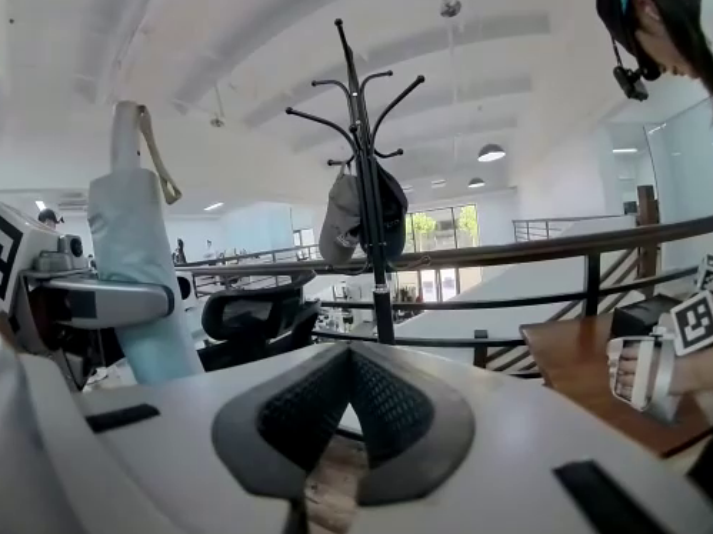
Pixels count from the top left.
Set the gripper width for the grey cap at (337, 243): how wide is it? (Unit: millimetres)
91 millimetres

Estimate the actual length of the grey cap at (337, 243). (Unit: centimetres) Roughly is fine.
24 centimetres

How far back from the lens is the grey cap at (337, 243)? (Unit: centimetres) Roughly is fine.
57 centimetres

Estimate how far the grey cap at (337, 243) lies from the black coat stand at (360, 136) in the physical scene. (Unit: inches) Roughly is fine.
11 inches

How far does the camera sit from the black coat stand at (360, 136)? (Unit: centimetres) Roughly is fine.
52 centimetres

